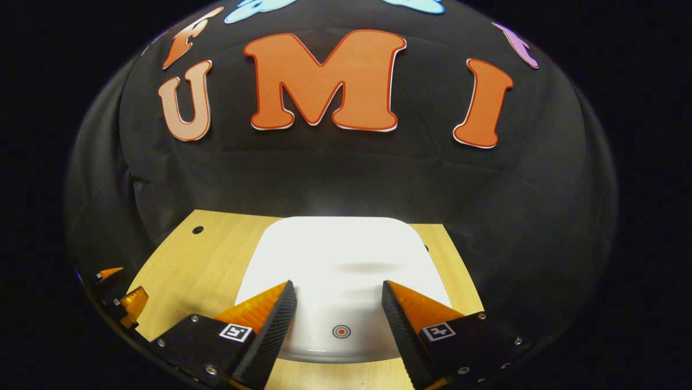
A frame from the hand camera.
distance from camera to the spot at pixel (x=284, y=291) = 12.1 centimeters
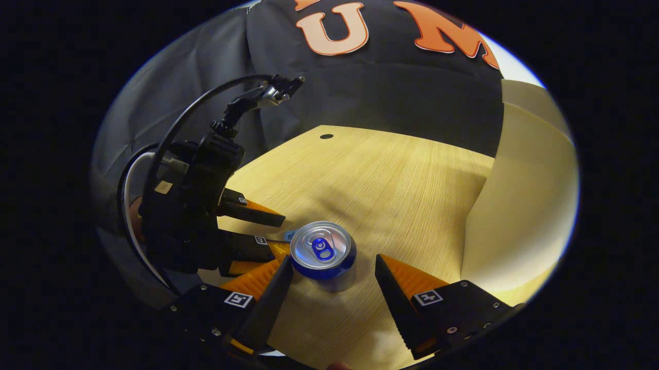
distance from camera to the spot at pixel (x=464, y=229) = 21.6 centimeters
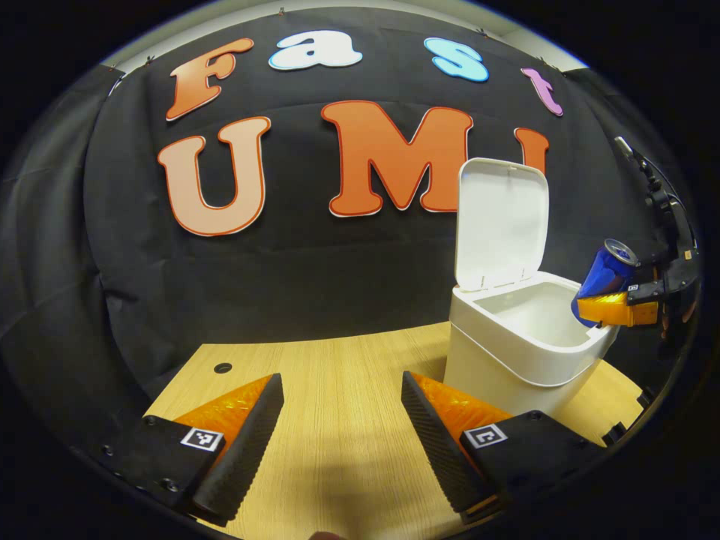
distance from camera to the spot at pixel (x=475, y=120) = 47.4 centimeters
